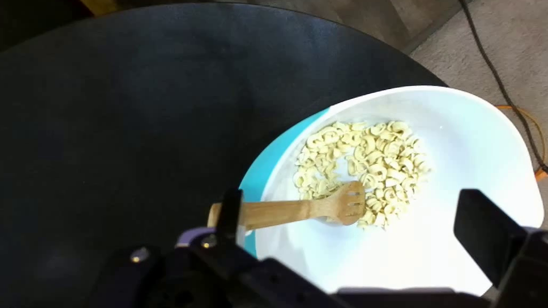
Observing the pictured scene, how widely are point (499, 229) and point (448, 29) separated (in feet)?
4.29

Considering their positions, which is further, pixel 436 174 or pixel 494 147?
pixel 436 174

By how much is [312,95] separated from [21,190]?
1.229ft

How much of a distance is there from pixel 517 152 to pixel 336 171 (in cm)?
20.5

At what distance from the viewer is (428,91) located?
351mm

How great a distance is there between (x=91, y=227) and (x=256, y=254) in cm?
26.2

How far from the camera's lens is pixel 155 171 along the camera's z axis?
0.50 meters

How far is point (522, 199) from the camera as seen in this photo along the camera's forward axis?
0.41 m

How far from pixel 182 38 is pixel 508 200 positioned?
1.326 feet

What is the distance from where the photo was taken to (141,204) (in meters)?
0.51

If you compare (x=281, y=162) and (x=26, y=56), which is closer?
(x=281, y=162)

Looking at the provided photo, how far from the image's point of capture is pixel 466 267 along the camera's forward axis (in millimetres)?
445

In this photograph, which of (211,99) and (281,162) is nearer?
(281,162)

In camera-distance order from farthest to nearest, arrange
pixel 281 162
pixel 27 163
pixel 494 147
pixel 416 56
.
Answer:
pixel 416 56 → pixel 27 163 → pixel 494 147 → pixel 281 162

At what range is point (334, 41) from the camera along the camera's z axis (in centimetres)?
47.6

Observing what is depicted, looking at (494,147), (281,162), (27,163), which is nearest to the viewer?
(281,162)

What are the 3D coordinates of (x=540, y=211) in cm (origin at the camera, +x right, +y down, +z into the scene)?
(28.3, 6.1, 41.0)

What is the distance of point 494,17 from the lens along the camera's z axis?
4.146 feet

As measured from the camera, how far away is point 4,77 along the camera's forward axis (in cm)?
44.3

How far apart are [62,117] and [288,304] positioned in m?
0.46

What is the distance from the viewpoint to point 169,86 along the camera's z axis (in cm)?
47.0

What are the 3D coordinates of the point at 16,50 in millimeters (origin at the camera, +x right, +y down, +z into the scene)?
(-280, -112, 437)

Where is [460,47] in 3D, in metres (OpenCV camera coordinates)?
(0.607, -0.346, 1.284)
